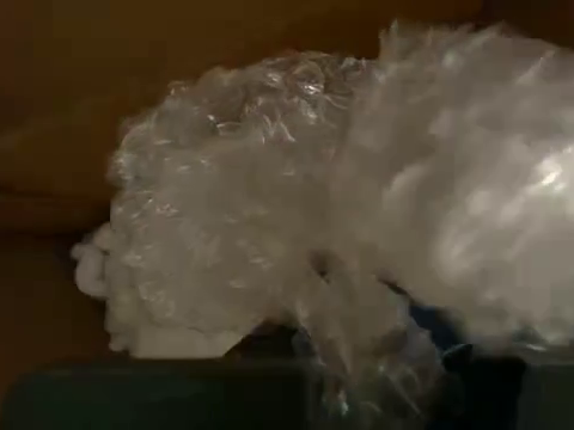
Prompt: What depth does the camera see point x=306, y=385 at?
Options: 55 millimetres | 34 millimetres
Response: 34 millimetres

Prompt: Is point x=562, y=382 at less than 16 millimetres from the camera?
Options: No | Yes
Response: No

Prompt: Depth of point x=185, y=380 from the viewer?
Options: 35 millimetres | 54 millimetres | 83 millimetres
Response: 35 millimetres

